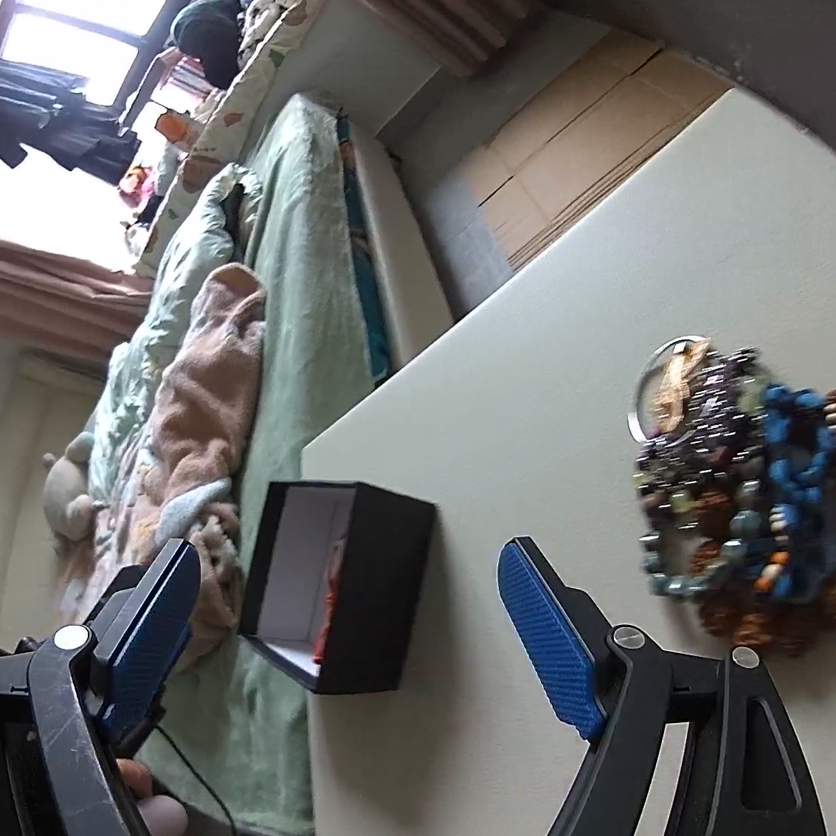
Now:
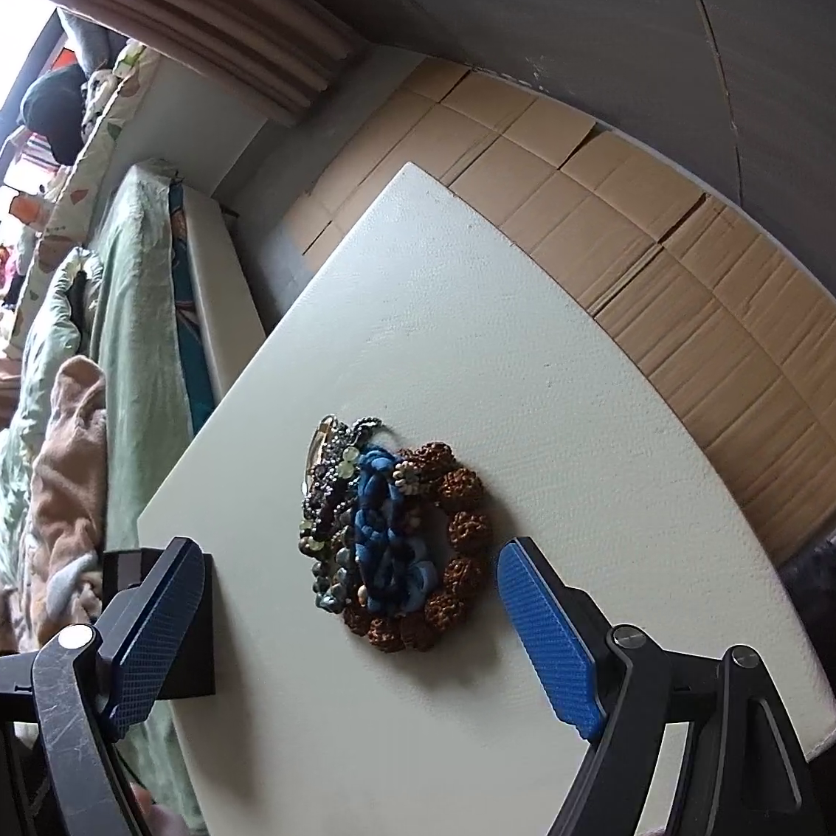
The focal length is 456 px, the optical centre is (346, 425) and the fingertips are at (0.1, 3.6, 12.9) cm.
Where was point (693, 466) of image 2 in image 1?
out of view
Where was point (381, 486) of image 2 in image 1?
[801, 432]
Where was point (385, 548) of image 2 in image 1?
[809, 514]
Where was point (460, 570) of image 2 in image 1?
out of view
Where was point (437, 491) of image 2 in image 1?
out of view
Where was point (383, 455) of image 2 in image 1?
[809, 391]
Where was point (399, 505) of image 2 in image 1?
[830, 457]
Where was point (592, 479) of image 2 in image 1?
out of view
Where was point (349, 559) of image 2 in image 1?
[758, 527]
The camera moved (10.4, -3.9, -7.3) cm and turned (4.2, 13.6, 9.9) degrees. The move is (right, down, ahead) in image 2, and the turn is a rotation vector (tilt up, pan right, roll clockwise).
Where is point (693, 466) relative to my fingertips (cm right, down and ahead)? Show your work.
In image 1: out of view, so can't triangulate
Depth by eye ≈ 11.9 cm
Right of the camera ≈ 11.6 cm
Down from the camera ≈ 1.4 cm
From the fingertips = (right, down, depth) − fingertips = (11.6, 1.4, 11.9) − (0.1, 3.6, 12.9) = (11.5, -2.2, -1.0) cm
Between the fingers? no
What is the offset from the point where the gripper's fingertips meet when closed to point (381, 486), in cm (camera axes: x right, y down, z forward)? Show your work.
In image 1: (801, 432)
Lens distortion: too large to triangulate
Depth by eye ≈ 19.7 cm
Right of the camera = (x − centre x) × depth ÷ focal length = (381 − 346) × 19.7 ÷ 456 = 1.5 cm
Down from the camera = (y − centre y) × depth ÷ focal length = (486 − 425) × 19.7 ÷ 456 = 2.6 cm
From the fingertips = (right, down, depth) − fingertips = (1.5, 2.6, 19.7) − (0.1, 3.6, 12.9) = (1.4, -1.0, 6.8) cm
Between the fingers? no
